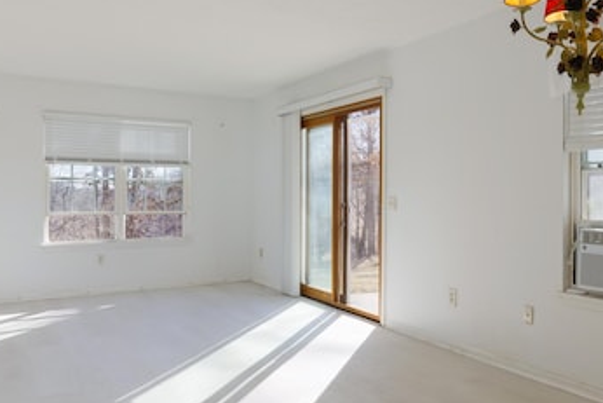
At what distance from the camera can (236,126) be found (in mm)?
7617

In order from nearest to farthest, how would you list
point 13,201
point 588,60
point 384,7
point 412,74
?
1. point 588,60
2. point 384,7
3. point 412,74
4. point 13,201

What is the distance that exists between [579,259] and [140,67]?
455 cm

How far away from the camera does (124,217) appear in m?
7.01

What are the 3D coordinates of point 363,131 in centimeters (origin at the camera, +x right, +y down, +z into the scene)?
(62, -68, 554)

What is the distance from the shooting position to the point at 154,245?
7.13 meters

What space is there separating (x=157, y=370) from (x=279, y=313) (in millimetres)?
1871

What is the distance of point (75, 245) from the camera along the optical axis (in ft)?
22.1

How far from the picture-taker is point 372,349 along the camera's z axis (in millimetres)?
4243

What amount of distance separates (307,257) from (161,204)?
202 centimetres

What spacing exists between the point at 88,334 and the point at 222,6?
2.90m

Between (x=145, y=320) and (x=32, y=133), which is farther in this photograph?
(x=32, y=133)

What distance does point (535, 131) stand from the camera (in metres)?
3.52

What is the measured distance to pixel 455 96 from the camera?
4185mm

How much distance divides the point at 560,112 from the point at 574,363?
155 centimetres

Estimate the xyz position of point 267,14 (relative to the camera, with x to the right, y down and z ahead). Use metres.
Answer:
(-0.22, -1.31, 4.09)

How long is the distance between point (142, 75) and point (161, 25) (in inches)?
79.7

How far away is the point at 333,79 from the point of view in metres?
5.73

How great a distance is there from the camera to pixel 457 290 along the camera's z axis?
4166 millimetres

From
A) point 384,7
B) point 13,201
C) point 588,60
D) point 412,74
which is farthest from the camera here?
point 13,201

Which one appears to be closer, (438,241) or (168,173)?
(438,241)

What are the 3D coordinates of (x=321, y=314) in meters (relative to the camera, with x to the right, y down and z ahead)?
(0.21, 1.11, 5.47)

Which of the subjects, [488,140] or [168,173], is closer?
[488,140]
